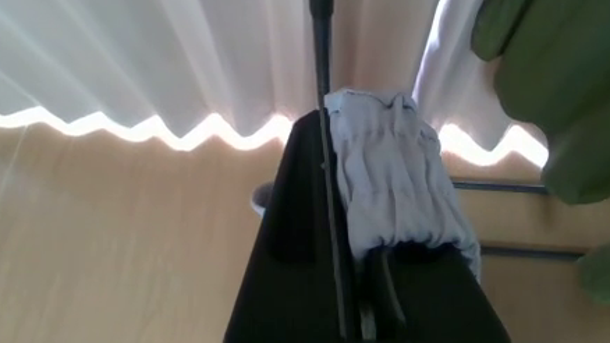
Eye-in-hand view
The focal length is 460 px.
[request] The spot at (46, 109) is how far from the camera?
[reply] 123.3 cm
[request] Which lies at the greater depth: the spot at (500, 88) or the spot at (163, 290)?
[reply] the spot at (163, 290)
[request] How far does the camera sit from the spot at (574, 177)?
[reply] 70.7 cm
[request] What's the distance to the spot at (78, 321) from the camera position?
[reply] 116.6 cm
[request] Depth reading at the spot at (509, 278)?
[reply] 111.3 cm
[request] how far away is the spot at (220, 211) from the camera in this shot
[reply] 123.0 cm
